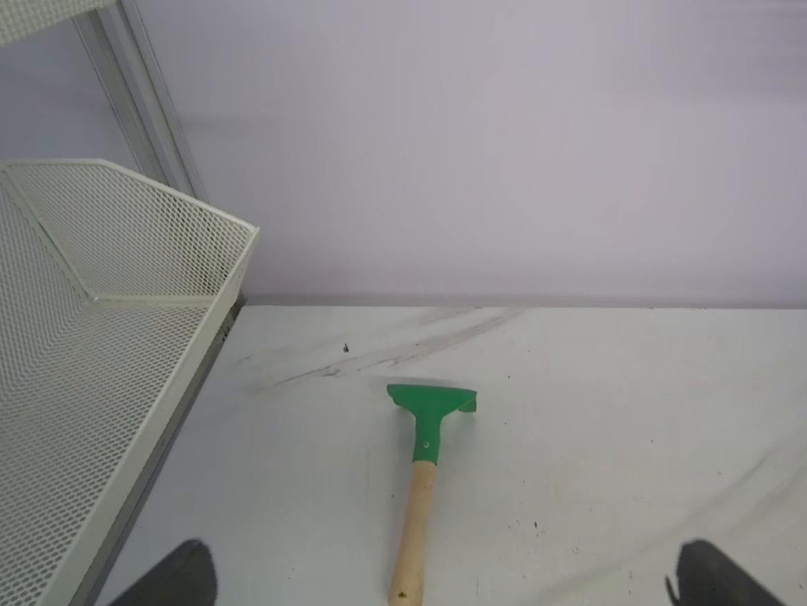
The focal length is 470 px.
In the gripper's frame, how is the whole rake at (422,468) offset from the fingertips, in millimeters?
It's 20 mm to the left, 165 mm down and 188 mm forward in the gripper's frame.
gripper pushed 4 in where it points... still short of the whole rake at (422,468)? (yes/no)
yes
